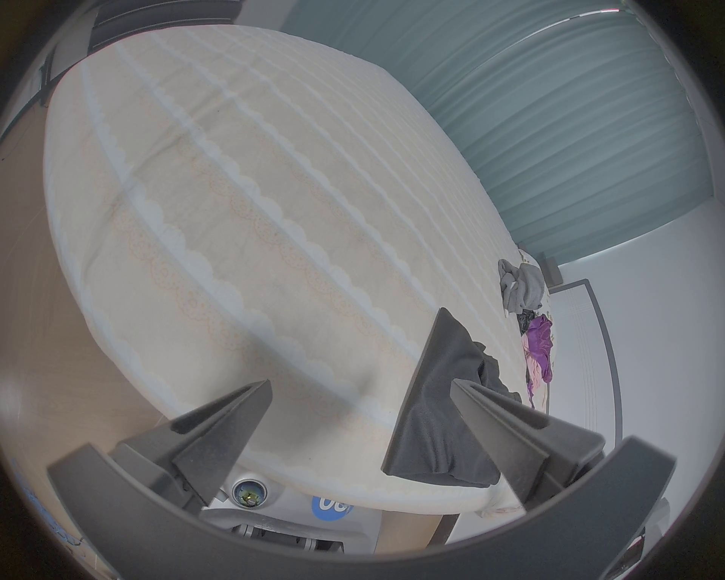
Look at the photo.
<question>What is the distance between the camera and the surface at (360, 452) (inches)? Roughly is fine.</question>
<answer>5 in.</answer>
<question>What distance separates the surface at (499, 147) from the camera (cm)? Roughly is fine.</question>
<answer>101 cm.</answer>
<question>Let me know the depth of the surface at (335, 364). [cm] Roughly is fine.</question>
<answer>15 cm.</answer>
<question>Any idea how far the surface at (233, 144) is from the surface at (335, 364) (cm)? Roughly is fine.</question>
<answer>22 cm.</answer>
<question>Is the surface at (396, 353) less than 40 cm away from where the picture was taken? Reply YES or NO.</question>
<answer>YES.</answer>
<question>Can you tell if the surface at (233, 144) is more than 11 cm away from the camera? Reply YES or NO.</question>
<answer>YES.</answer>
